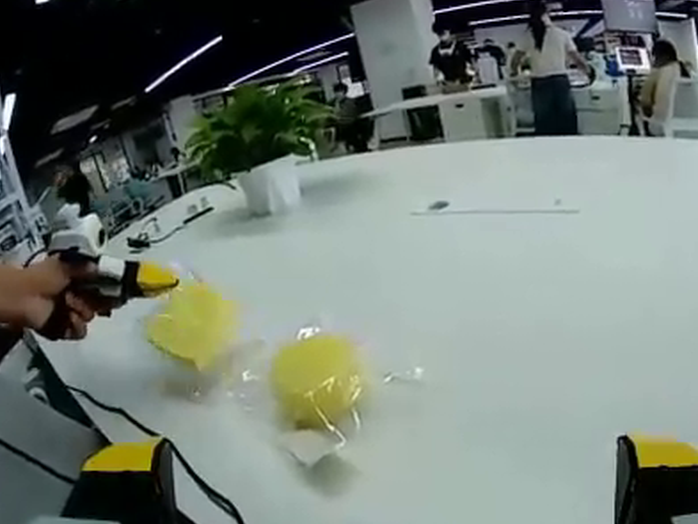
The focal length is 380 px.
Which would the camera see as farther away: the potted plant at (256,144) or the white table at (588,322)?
The potted plant.

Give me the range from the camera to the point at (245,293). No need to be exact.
Approximately 57 centimetres.

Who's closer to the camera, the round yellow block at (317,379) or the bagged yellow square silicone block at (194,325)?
The round yellow block.

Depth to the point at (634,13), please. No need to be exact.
Approximately 184 centimetres.

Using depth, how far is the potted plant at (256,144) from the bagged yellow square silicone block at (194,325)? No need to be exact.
Approximately 56 centimetres.

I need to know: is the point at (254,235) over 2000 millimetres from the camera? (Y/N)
N.

